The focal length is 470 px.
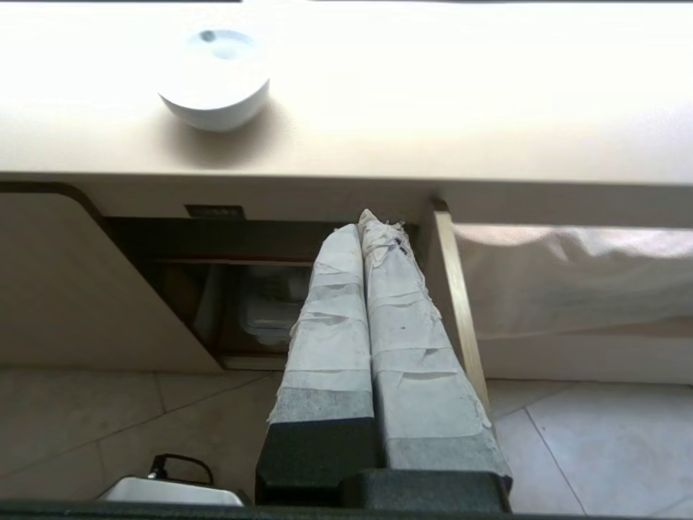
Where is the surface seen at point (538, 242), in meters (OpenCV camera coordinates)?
(0.308, -0.029, 0.766)

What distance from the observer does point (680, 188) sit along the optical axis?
0.462 metres

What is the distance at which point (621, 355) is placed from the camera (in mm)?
1070

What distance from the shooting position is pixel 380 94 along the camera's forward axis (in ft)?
1.670

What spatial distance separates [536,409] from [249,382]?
79.1 cm

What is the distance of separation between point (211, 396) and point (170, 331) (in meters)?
0.413

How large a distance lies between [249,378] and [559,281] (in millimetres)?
843

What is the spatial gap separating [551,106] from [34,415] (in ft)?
4.701

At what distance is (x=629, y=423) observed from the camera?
4.177ft

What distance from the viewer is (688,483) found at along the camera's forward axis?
1.208 meters

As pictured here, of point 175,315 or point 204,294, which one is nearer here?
point 175,315

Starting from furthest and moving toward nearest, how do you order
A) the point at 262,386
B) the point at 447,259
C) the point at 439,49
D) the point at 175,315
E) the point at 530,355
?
the point at 262,386 > the point at 530,355 > the point at 175,315 > the point at 439,49 > the point at 447,259

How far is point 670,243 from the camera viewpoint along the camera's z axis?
0.788 m

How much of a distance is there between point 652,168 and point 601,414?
1.038 metres

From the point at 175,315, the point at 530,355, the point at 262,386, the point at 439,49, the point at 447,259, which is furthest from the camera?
the point at 262,386

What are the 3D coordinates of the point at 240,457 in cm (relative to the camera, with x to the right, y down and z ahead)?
(-28.0, 51.5, 119.5)

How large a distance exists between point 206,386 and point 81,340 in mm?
382

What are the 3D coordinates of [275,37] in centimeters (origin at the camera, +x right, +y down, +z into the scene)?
(-8.5, -26.5, 54.7)

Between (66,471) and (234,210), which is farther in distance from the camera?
(66,471)

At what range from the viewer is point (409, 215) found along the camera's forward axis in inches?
20.86

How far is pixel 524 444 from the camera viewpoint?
1.239m

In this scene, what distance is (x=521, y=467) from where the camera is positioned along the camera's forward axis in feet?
3.964

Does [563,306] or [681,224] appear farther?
[563,306]
